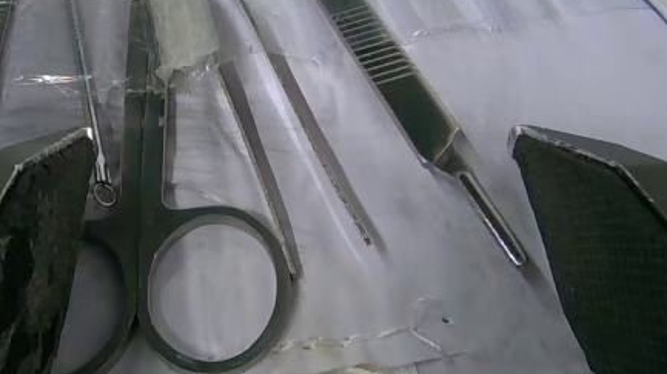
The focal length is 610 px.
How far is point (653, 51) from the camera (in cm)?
11.3
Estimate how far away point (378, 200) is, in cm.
9.9
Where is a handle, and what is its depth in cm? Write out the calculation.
Location: (489, 214)
Edges: (461, 171), (523, 263)
Apparent size = sqrt((523 - 461)**2 + (263 - 171)**2) = 111 px
Physical size ~ 1.7 cm
Distance = focal length * physical size / apparent size = 610 * 1.7 / 111 = 9.3 cm
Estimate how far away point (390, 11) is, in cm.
12.7
